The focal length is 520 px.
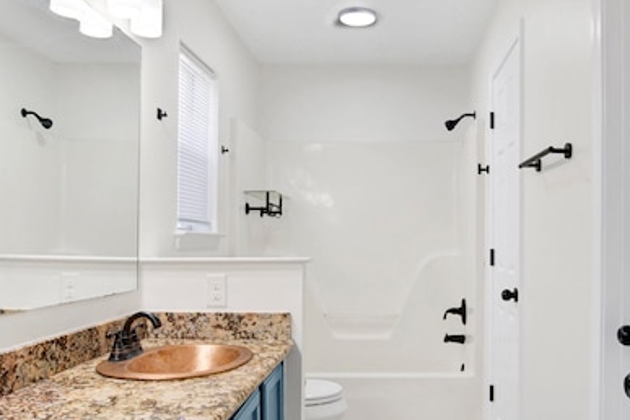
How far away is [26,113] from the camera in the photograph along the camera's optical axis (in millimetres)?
1425

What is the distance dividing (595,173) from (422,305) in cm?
253

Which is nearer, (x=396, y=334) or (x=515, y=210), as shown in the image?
(x=515, y=210)

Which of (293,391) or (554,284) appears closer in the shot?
(554,284)

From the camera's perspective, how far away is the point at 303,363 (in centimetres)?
206

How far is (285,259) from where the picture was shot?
2.00 meters

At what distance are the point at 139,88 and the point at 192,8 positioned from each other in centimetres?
82

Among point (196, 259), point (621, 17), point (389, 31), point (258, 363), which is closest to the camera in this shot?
point (621, 17)

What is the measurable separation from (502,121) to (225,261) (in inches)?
62.9

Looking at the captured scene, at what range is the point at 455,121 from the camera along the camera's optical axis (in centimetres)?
347

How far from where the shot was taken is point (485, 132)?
3.03 metres

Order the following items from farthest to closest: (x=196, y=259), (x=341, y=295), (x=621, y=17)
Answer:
1. (x=341, y=295)
2. (x=196, y=259)
3. (x=621, y=17)

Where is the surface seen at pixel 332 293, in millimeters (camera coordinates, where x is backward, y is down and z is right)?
(-3862, 628, 144)

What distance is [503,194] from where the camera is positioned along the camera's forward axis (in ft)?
8.49

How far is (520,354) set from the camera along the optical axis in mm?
2169

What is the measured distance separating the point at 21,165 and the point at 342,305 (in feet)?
8.97

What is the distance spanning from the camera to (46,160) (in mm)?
1510

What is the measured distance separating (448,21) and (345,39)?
2.25 ft

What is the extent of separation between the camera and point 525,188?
2.13 meters

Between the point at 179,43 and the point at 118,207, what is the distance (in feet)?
3.18

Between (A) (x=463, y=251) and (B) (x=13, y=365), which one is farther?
(A) (x=463, y=251)

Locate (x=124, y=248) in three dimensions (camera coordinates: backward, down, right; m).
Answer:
(-1.95, 0.14, -0.67)

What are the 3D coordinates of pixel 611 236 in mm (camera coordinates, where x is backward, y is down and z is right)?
(-1278, 69, 774)
